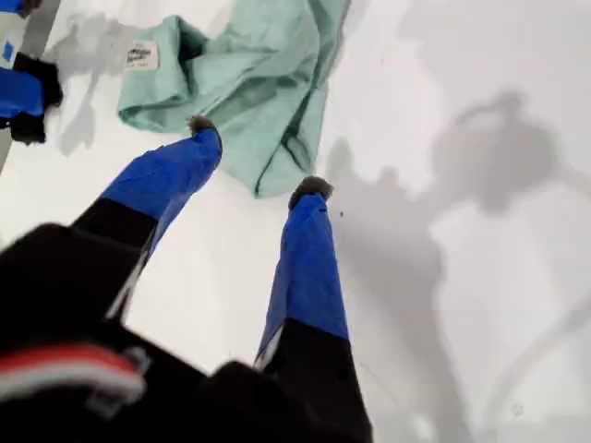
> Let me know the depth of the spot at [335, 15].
292 mm
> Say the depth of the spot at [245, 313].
330 mm
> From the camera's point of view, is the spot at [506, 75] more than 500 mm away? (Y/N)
N
